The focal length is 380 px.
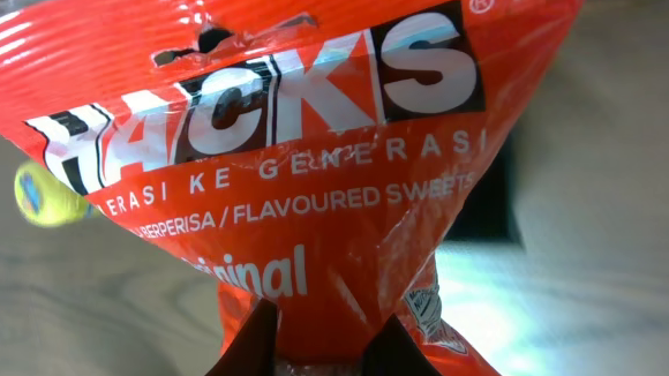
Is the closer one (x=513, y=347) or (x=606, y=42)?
(x=606, y=42)

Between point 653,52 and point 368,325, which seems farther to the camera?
point 653,52

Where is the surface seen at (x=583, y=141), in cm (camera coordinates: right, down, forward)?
(14.7, -2.8, 22.5)

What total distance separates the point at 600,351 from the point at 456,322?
0.282 ft

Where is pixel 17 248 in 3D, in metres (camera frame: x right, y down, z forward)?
(-0.421, 0.081, 0.478)

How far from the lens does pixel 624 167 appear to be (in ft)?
0.720

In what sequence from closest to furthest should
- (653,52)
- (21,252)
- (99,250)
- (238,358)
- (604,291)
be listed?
1. (238,358)
2. (653,52)
3. (604,291)
4. (99,250)
5. (21,252)

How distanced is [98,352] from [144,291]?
0.448 feet

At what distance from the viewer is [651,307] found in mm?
227

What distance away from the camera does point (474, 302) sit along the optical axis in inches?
10.44

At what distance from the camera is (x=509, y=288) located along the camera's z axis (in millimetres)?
255

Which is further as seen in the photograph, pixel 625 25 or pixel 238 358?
pixel 625 25

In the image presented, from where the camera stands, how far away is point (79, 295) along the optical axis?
0.444m

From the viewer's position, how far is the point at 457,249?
0.263 meters

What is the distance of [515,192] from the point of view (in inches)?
9.59

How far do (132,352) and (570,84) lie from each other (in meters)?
0.490

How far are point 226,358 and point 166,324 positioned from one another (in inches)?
15.15

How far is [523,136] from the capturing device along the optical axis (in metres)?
0.236

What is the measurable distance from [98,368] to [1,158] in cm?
29.3

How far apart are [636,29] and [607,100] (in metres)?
0.039

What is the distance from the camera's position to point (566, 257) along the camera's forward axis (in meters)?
0.239

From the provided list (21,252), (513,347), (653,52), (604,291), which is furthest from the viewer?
(21,252)

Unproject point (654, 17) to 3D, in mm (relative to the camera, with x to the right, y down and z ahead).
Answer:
(170, -91, 203)
